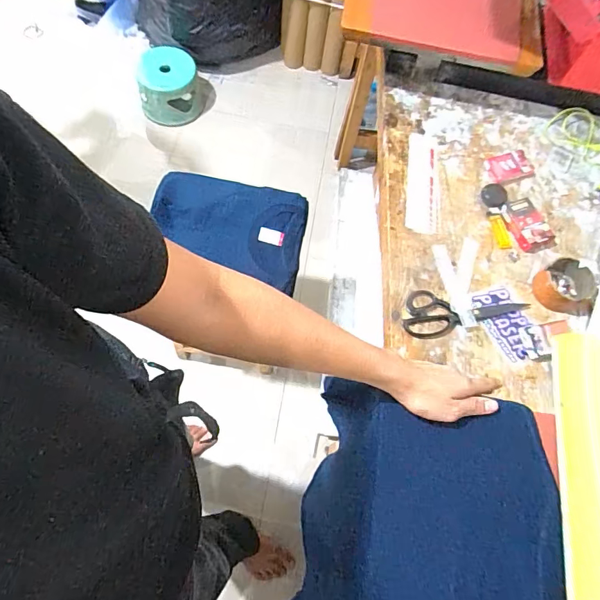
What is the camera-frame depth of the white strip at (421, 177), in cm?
82.7
